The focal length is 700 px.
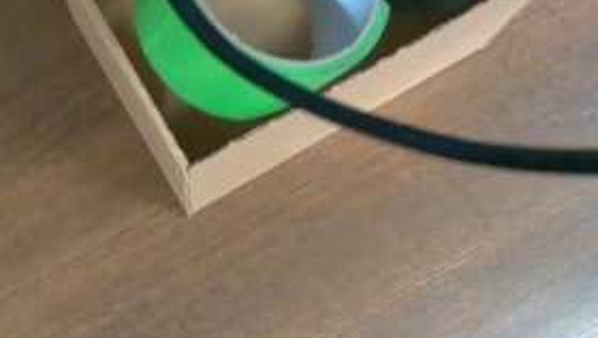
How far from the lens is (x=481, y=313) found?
387mm

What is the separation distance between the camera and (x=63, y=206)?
36.8 centimetres

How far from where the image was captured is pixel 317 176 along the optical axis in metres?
0.391

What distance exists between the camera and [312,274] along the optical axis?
1.242ft

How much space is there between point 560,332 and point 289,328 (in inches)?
5.74

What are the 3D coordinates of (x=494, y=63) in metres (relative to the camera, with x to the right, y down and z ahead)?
(0.107, -0.058, 0.419)

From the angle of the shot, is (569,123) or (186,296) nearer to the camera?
(186,296)

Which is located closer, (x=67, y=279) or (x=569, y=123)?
(x=67, y=279)

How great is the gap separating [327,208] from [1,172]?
0.182m

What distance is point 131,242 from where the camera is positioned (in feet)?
1.209

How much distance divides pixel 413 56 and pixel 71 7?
17.5 cm

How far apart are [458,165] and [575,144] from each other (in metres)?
0.067

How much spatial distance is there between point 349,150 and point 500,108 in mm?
89

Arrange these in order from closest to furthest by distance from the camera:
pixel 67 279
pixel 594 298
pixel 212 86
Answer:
pixel 212 86
pixel 67 279
pixel 594 298

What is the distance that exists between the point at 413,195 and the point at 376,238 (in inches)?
1.24

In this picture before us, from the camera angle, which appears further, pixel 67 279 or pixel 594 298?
pixel 594 298

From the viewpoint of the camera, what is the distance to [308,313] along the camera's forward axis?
374 mm

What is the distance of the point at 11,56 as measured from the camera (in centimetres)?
38.2

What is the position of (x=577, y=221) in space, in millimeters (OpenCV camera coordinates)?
(150, 30, 405)

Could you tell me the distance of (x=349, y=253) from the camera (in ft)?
1.259

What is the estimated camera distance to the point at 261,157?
34.3cm

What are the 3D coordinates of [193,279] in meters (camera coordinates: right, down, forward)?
(-0.058, 0.060, 0.369)

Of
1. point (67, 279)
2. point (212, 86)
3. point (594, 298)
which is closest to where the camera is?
point (212, 86)
